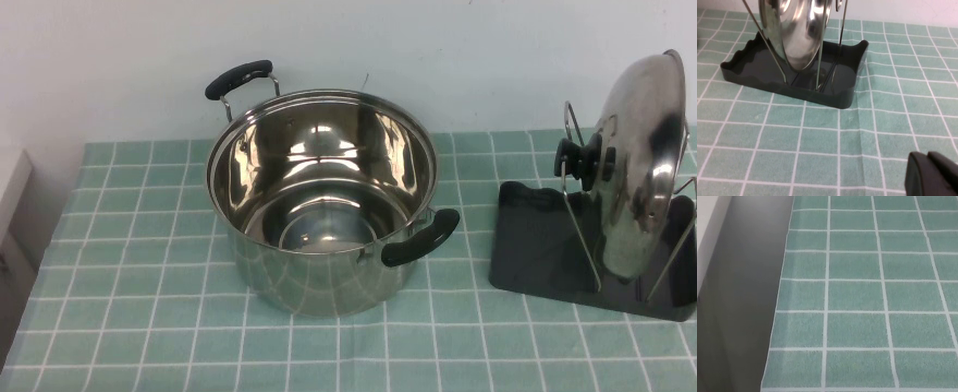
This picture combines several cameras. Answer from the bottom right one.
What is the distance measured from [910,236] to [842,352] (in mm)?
169

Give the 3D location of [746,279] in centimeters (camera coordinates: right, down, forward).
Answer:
(-12.8, -2.3, 70.8)

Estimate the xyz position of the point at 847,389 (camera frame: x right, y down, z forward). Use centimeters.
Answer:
(1.3, 6.4, 30.2)

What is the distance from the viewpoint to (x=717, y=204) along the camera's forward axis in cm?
50.4

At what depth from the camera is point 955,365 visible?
1.036 ft

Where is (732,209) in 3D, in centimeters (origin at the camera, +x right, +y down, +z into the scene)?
(-13.2, -11.8, 62.5)

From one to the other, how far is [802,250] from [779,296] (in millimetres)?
68

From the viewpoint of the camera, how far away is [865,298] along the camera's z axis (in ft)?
1.216

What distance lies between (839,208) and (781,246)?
0.198 meters

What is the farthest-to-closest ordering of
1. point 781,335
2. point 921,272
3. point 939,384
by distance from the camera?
point 921,272, point 781,335, point 939,384

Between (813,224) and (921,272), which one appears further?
(813,224)

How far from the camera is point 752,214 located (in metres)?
0.631

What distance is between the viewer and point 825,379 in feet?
1.012

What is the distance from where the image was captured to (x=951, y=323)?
0.347m

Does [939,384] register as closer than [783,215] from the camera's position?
Yes

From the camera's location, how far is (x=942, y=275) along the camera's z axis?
15.47 inches

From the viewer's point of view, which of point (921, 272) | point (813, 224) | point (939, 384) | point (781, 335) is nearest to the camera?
point (939, 384)

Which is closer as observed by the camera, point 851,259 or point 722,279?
point 851,259

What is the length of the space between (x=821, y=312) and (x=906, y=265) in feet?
0.326

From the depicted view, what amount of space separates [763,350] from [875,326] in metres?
0.499

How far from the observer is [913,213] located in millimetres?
476

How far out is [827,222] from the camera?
0.465 metres

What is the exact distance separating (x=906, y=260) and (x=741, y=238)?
1.052 ft
